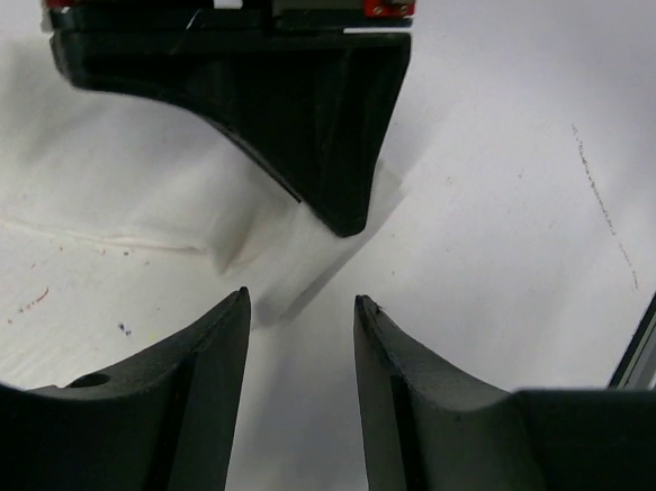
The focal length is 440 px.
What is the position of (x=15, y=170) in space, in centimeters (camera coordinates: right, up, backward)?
(-14.0, 3.4, -19.3)

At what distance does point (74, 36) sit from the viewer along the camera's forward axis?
0.304 ft

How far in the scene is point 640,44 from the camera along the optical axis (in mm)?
301

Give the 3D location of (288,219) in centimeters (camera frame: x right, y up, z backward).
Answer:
(-1.8, 1.2, -20.6)

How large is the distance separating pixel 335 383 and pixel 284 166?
9.5 cm

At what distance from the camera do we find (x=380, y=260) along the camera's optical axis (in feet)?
0.689

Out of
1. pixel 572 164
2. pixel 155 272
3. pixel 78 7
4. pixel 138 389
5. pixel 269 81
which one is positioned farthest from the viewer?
pixel 572 164

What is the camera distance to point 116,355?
17.4 cm

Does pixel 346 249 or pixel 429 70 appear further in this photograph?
pixel 429 70

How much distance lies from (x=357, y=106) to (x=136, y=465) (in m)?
0.125

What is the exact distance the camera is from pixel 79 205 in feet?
0.634

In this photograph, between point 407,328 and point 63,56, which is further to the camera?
point 407,328

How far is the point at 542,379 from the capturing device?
0.667ft

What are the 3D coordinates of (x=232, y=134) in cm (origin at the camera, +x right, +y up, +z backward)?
(-2.9, 3.4, -13.3)

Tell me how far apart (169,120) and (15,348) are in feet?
0.399

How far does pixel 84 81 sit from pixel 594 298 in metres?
0.237

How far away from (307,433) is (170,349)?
10.4 cm

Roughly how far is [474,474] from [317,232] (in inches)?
6.40

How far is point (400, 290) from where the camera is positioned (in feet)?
0.676

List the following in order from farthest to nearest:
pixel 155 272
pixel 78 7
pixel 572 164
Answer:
1. pixel 572 164
2. pixel 155 272
3. pixel 78 7

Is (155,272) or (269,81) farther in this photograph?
(155,272)

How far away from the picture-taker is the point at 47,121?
205mm

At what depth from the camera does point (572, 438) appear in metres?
0.031
